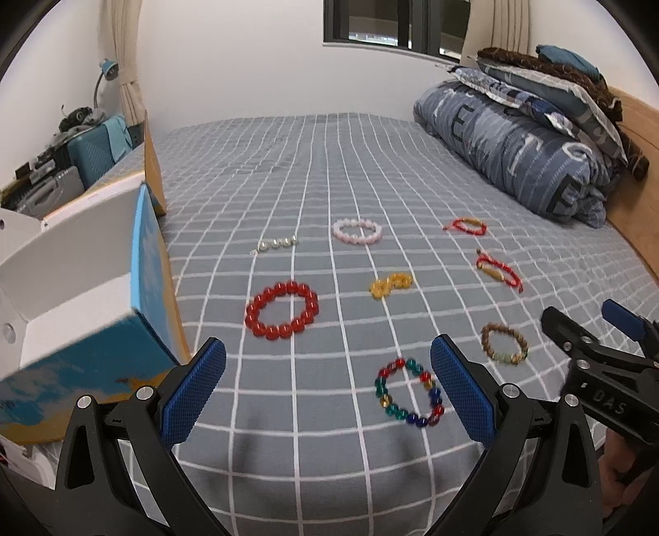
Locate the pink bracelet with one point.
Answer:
(357, 232)

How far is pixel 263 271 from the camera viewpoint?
0.987ft

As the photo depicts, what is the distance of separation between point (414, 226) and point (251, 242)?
25.9 centimetres

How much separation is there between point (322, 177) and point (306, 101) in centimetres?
71.3

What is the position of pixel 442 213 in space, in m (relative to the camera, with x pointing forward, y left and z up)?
(0.445, -0.221, 0.110)

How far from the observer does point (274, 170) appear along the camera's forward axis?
24.52 inches

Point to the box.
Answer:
(95,289)

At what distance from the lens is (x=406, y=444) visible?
15.3 centimetres

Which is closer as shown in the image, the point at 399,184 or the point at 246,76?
the point at 399,184

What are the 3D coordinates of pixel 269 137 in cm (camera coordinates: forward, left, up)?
(87.0, 22.5, 51.5)

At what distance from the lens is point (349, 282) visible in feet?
0.96

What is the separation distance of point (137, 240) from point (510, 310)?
404 mm

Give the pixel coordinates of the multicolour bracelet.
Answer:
(410, 393)

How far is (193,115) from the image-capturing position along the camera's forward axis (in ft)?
3.20

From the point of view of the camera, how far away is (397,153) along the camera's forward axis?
79.0 centimetres

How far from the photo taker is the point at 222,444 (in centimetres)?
14.7

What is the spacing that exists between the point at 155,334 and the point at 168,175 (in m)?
0.73

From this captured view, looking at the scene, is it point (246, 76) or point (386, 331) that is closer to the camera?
point (386, 331)

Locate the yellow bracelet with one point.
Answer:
[390, 285]

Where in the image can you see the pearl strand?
[275,244]

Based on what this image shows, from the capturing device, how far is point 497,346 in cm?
22.3

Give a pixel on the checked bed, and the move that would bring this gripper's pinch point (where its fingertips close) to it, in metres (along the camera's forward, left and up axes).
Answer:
(330, 173), offset (0.475, -0.007, 0.278)

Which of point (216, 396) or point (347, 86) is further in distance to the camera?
point (347, 86)
